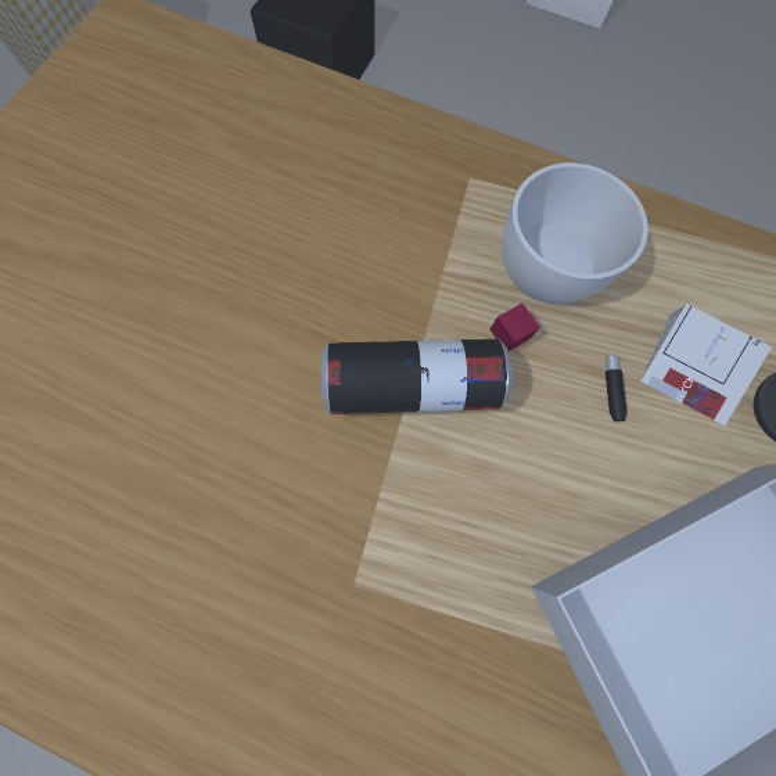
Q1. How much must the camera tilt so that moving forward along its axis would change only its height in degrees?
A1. 17°

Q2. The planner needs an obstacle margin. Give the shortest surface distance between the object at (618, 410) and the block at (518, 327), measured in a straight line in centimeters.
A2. 6 centimetres

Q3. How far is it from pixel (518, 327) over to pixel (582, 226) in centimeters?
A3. 13 centimetres

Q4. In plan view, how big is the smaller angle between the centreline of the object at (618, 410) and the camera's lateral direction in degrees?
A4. 88°

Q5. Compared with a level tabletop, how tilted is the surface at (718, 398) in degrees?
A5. 17°

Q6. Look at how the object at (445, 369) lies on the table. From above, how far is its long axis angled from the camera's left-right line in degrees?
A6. 2°

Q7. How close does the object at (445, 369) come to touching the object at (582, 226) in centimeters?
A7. 6 centimetres

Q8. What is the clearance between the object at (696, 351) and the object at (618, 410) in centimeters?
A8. 2 centimetres

